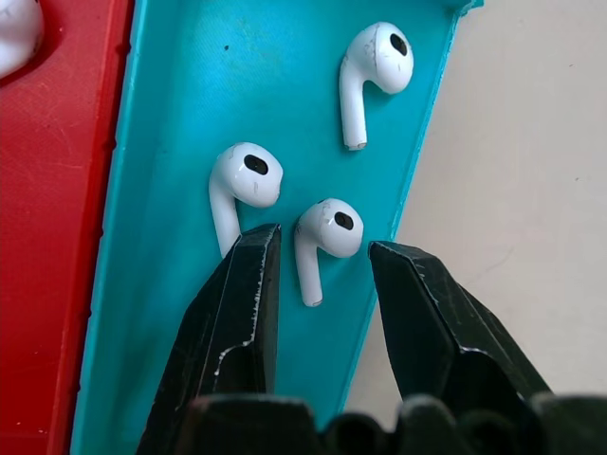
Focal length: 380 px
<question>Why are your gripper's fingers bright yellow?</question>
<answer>They aren't yellow; they're black.</answer>
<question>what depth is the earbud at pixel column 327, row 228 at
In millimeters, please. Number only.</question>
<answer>94</answer>
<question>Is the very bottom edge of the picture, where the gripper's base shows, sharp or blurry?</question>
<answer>Blurry</answer>
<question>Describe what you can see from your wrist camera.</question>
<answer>You are looking down at a teal tray holding white wireless earbuds, with a red surface or tray beside it on the left. Part of another white object shows at the top left, and a plain pale surface lies to the right. Your two dark gripper fingers reach in from the bottom, one on either side of an earbud.</answer>
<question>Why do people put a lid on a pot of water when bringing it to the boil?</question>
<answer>The lid traps heat and steam, so the water boils faster.</answer>
